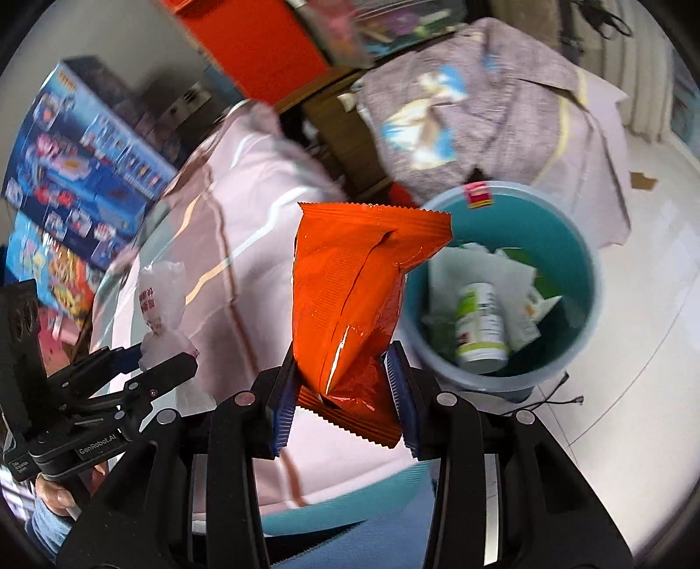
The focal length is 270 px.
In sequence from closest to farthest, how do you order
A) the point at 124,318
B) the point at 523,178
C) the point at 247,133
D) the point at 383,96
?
the point at 523,178 < the point at 383,96 < the point at 247,133 < the point at 124,318

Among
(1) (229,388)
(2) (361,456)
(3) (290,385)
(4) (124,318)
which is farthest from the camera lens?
(4) (124,318)

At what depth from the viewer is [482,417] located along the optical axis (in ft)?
0.222

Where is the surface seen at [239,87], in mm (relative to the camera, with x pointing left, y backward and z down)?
(247, -469, -452)

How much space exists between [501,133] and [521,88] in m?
0.104

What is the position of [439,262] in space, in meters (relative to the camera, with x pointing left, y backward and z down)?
(-0.110, -0.303, -0.023)

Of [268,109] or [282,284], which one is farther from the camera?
[268,109]

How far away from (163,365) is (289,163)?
0.288m

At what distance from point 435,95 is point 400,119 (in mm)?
76

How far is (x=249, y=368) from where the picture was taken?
23.3 centimetres

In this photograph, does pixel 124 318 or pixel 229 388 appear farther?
pixel 124 318

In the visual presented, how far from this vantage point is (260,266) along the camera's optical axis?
0.286 m

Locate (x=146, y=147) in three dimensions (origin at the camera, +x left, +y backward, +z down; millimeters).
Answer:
(444, -417, -299)

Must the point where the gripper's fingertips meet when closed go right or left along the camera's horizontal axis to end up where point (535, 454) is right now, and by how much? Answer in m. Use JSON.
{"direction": "right", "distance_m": 0.047}

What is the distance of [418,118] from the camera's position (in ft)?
1.018

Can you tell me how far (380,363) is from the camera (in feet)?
0.328

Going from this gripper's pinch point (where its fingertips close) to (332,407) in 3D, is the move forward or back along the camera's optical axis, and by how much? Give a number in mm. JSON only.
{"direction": "back", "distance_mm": 39}

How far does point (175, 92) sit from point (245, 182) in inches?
28.57

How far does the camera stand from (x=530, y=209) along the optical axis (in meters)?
0.263

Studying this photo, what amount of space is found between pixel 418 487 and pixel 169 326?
0.218 m

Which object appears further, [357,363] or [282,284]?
[282,284]

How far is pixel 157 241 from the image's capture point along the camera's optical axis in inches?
19.61

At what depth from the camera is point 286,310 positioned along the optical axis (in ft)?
0.745

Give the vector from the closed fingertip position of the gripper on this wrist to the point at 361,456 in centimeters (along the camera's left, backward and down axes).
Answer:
(-0.9, -2.5, 8.1)

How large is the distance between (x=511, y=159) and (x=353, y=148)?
0.459m

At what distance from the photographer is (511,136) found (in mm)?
248

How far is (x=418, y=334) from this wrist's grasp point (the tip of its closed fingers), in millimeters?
135
